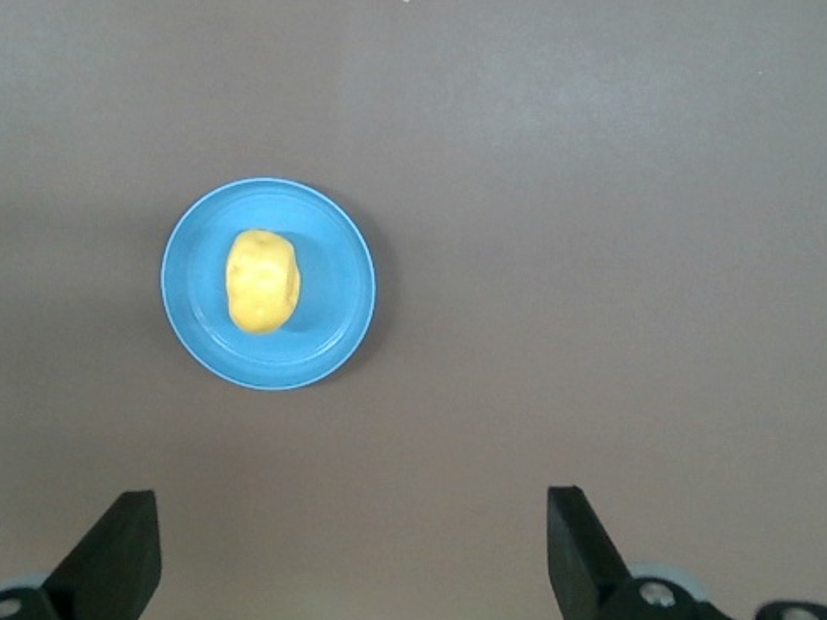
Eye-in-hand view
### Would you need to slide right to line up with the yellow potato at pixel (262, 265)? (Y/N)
N

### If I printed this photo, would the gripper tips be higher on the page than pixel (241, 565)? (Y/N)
Y

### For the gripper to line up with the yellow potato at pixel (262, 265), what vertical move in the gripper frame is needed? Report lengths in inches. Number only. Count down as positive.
-0.3

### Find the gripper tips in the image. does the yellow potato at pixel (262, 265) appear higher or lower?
higher

